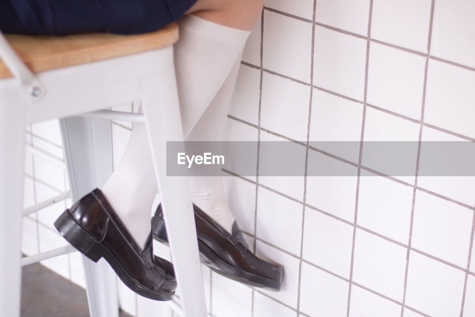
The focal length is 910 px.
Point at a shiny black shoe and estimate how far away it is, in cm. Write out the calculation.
Pixel: (225, 251)
Edge pixels: (155, 212), (279, 282)
Size in pixels = √((279 - 155)² + (282 - 212)²) = 142 px
True size ≈ 24.0 cm
Depth = focal length · true size / size in pixels = 910 · 24.0 / 142 = 153.8 cm
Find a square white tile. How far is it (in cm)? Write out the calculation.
Pixel: (395, 80)
Edge pixels: (381, 44), (412, 117)
Size in pixels = √((412 - 381)² + (117 - 44)²) = 79 px
True size ≈ 11.9 cm
Depth = focal length · true size / size in pixels = 910 · 11.9 / 79 = 137.1 cm
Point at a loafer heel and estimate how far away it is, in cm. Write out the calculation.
Pixel: (78, 236)
Edge pixels: (59, 217), (100, 258)
Size in pixels = √((100 - 59)² + (258 - 217)²) = 58 px
True size ≈ 8.5 cm
Depth = focal length · true size / size in pixels = 910 · 8.5 / 58 = 133.4 cm
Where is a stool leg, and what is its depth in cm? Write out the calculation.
Pixel: (176, 186)
Edge pixels: (162, 48), (195, 315)
Size in pixels = √((195 - 162)² + (315 - 48)²) = 269 px
True size ≈ 37.1 cm
Depth = focal length · true size / size in pixels = 910 · 37.1 / 269 = 125.5 cm
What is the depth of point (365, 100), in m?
1.411
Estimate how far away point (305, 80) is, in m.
1.480
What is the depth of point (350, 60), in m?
1.405
